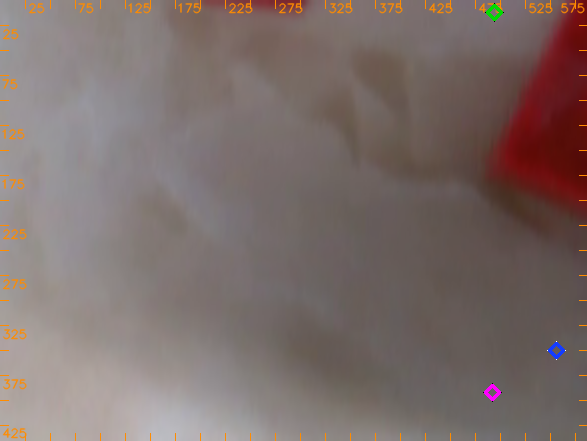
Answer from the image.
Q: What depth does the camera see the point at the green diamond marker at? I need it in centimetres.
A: Around 14.2 centimeters.
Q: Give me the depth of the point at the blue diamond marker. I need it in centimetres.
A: Around 14.0 centimeters.
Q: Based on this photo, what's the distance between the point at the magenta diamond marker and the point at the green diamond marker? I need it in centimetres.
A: Around 6.7 centimeters.
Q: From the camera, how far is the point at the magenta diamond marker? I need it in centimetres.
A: Around 14.1 centimeters.
